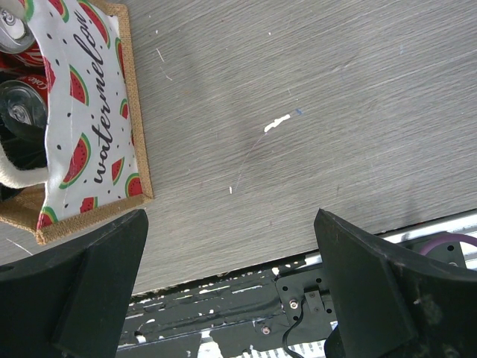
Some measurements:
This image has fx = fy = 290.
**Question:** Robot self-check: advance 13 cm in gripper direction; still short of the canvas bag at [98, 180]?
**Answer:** no

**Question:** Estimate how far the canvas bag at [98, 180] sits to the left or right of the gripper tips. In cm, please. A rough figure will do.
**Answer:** left: 13

